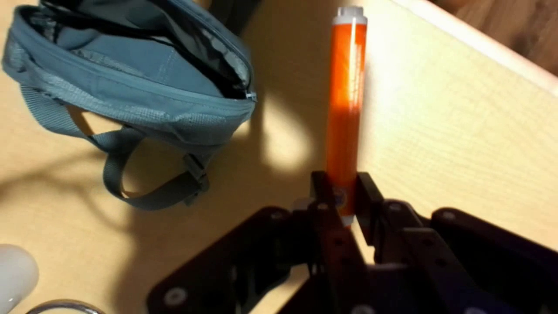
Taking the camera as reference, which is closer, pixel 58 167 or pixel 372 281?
pixel 372 281

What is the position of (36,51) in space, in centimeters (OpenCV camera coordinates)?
(-16.9, -7.4, 22.1)

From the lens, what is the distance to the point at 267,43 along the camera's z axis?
355 mm

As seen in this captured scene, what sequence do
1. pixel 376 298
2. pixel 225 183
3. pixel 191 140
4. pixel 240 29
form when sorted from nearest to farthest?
1. pixel 376 298
2. pixel 191 140
3. pixel 240 29
4. pixel 225 183

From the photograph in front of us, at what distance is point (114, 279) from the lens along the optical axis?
0.397 m

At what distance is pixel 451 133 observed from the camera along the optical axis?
14.99 inches

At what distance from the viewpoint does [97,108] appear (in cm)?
21.6

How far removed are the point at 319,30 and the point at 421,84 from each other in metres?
0.133

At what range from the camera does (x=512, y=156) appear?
1.276 feet

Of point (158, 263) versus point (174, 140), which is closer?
point (174, 140)

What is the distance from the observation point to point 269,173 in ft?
1.251

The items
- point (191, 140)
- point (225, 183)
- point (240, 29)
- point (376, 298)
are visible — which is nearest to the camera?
point (376, 298)

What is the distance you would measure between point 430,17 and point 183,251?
397mm

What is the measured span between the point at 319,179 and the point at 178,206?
274 millimetres

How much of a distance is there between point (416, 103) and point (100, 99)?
0.322m

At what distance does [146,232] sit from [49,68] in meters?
0.228

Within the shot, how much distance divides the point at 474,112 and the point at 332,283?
378 millimetres

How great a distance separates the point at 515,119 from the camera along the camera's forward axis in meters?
0.381

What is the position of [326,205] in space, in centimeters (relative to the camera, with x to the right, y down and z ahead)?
(1.8, 1.9, 12.9)

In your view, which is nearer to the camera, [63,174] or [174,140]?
[174,140]

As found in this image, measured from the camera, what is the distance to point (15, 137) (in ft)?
1.194

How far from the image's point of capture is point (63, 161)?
1.216ft

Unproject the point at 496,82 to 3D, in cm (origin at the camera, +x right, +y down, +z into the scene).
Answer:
(25.0, -8.9, 37.2)
